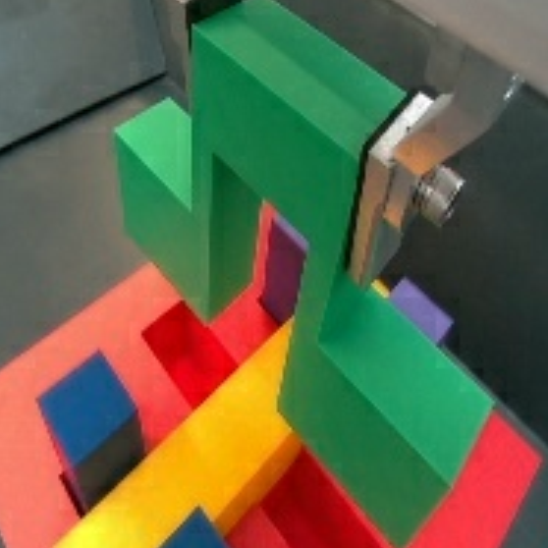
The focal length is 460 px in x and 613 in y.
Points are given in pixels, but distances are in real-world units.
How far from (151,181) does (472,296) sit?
0.26m

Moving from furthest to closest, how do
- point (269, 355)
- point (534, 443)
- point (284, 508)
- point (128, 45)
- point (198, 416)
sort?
1. point (128, 45)
2. point (534, 443)
3. point (284, 508)
4. point (269, 355)
5. point (198, 416)

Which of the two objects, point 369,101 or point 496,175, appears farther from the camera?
point 496,175

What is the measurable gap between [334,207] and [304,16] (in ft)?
1.01

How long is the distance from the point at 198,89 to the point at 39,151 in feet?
1.17

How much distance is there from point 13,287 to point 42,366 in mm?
119

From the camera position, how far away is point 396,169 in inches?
3.99

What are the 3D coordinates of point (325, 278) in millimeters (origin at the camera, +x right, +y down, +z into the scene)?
(14, 1, 131)

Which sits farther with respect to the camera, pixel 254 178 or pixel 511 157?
pixel 511 157

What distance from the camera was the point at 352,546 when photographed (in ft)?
0.80

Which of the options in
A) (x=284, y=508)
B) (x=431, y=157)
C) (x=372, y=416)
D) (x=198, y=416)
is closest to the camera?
(x=431, y=157)

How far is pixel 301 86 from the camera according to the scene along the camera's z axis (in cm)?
11.9

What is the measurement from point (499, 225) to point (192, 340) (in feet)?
0.72

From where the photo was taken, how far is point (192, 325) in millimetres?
302

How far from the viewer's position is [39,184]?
0.41 metres

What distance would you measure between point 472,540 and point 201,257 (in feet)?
0.57

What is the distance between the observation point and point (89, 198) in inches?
15.88

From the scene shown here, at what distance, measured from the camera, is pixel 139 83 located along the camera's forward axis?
503mm

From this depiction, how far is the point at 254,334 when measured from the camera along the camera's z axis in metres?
0.28

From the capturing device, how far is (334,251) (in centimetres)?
12.4

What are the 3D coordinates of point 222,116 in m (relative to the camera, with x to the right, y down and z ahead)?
(-0.015, -0.035, 0.135)

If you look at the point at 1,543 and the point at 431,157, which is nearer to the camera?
the point at 431,157

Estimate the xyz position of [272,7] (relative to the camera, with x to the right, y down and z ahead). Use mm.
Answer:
(0, -61, 140)
